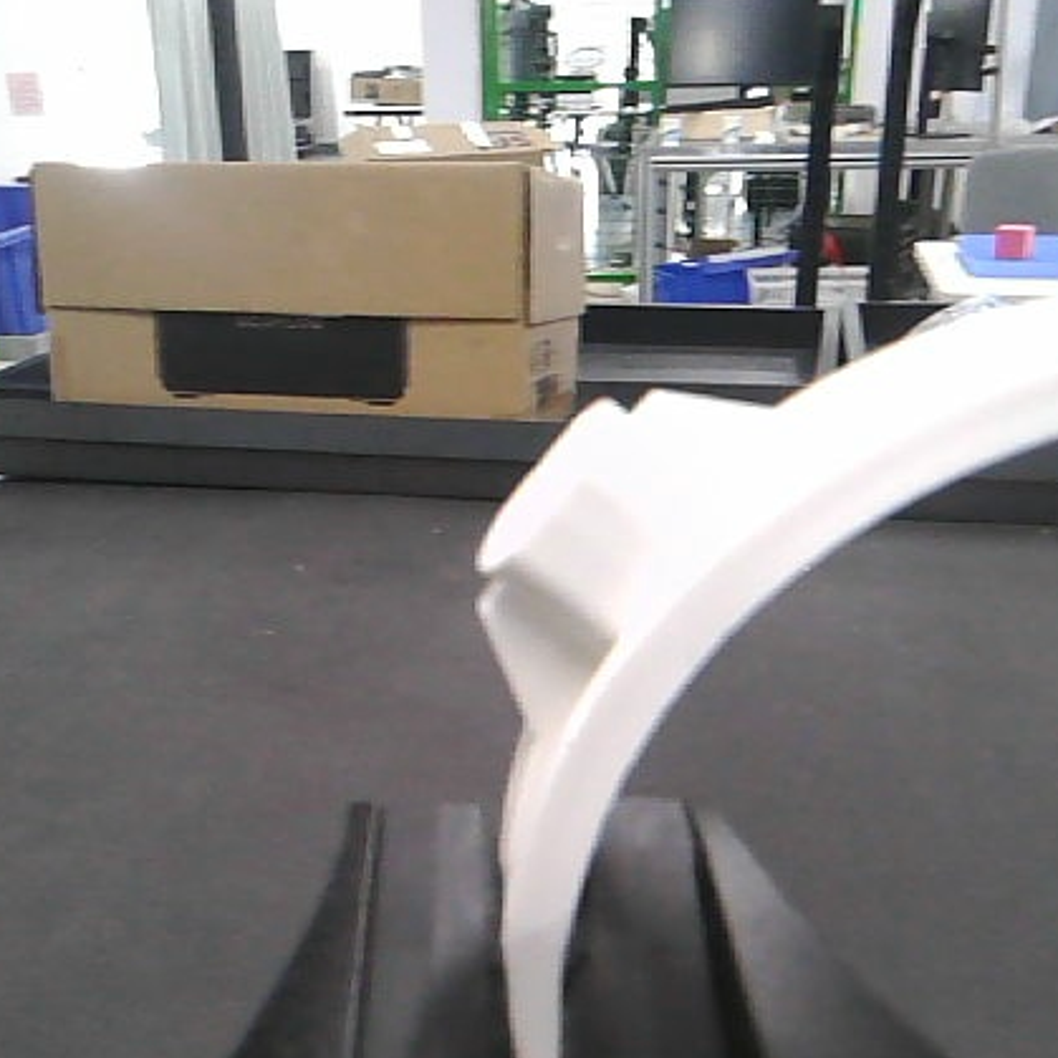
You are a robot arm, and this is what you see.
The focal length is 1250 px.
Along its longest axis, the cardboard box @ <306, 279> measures 49.3 cm.
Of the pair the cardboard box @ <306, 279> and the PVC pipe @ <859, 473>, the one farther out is the cardboard box.
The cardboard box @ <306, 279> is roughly 21.4 cm across.
